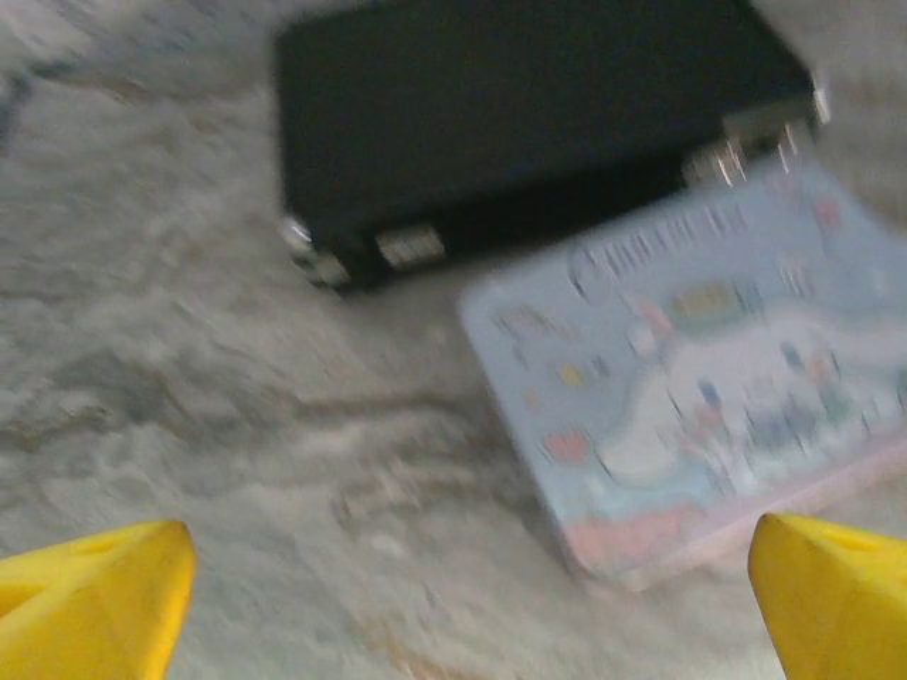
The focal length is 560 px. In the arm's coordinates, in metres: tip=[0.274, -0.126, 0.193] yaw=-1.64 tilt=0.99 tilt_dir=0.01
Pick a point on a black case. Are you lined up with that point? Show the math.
Black case: pixel (526, 114)
Spot straight below the gripper: (514, 627)
Gap right in the picture ≈ 0.020 m
Gap up in the picture ≈ 0.245 m
Picture right, in the arm's axes = (cos(yaw), sin(yaw)) = (cos(-1.64), sin(-1.64)) = (-0.069, -0.998)
Picture up, in the arm's axes = (-sin(yaw), cos(yaw)) = (0.998, -0.069)
Move = gap right × picture right + gap up × picture up = 0.020 × (-0.069, -0.998) + 0.245 × (0.998, -0.069) = (0.243, -0.037) m
New position = tip + move = (0.274, -0.126) + (0.243, -0.037) = (0.517, -0.163) m
Length of the move = √(0.243² + (-0.037)²) = 0.246 m
Lined up (within 0.02 m)? 0.246 ≥ 0.02, so no
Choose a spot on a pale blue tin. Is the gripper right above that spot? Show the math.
Pale blue tin: pixel (709, 383)
Spot straight below the gripper: (514, 627)
Gap right in the picture ≈ 0.079 m
Gap up in the picture ≈ 0.077 m
Picture right, in the arm's axes = (cos(yaw), sin(yaw)) = (cos(-1.64), sin(-1.64)) = (-0.069, -0.998)
Picture up, in the arm's axes = (-sin(yaw), cos(yaw)) = (0.998, -0.069)
Move = gap right × picture right + gap up × picture up = 0.079 × (-0.069, -0.998) + 0.077 × (0.998, -0.069) = (0.071, -0.084) m
New position = tip + move = (0.274, -0.126) + (0.071, -0.084) = (0.345, -0.210) m
Length of the move = √(0.071² + (-0.084)²) = 0.110 m
Lined up (within 0.02 m)? 0.110 ≥ 0.02, so no
